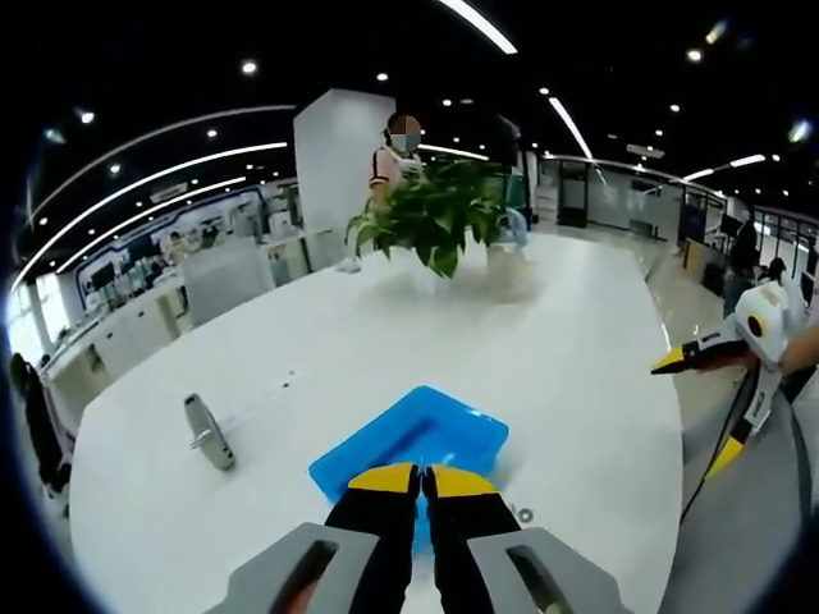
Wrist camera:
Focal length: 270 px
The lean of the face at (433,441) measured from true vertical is 87 degrees.
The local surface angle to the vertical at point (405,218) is 15 degrees.
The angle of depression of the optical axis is 25 degrees.
